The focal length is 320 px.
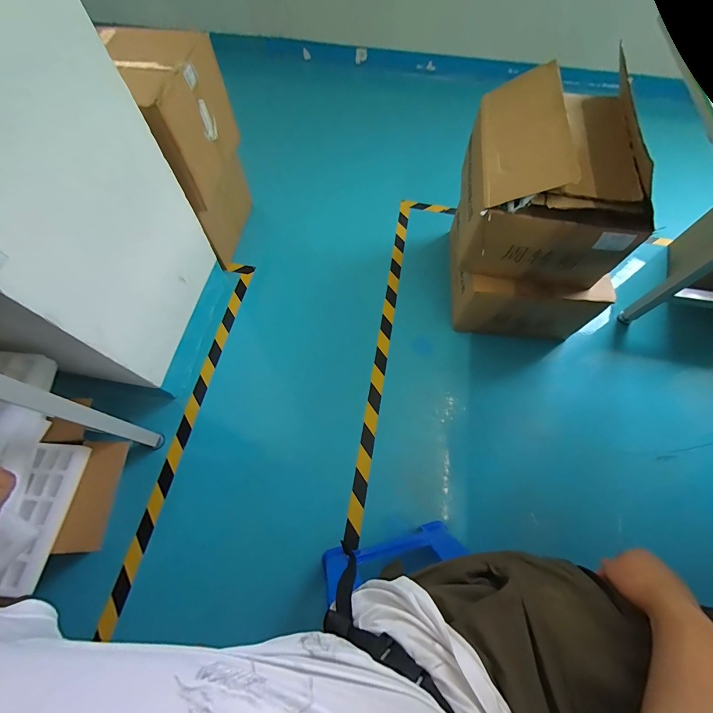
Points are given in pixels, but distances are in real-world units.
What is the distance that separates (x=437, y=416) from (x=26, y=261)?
1127 mm

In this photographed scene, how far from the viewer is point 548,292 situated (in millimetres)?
1011

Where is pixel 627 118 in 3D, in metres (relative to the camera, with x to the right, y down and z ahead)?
(0.719, -0.631, 0.847)

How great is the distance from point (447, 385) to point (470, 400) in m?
0.096

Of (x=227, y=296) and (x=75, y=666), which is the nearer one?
(x=75, y=666)

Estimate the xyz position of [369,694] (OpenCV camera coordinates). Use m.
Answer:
(0.011, 0.280, 0.265)

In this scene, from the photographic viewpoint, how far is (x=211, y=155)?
1050mm

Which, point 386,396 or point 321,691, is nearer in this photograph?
point 321,691

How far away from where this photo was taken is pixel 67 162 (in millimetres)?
594

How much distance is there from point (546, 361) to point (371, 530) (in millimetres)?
844

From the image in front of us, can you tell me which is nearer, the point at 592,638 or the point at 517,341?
the point at 592,638

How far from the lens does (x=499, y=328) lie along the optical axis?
1.146 m

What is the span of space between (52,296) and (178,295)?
34.9 centimetres

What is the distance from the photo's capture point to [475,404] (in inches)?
45.41

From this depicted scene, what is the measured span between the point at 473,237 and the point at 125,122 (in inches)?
34.66

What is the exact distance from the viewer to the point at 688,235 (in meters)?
1.361

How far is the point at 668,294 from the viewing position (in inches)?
43.38

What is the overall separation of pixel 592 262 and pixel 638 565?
79.3cm

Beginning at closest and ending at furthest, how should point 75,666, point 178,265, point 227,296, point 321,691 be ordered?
point 75,666, point 321,691, point 178,265, point 227,296

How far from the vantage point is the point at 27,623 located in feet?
0.886

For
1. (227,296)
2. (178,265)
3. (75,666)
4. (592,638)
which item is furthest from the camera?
(227,296)

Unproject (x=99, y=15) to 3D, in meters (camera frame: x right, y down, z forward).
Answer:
(-0.871, -1.155, 1.085)

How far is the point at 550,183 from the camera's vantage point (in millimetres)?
773
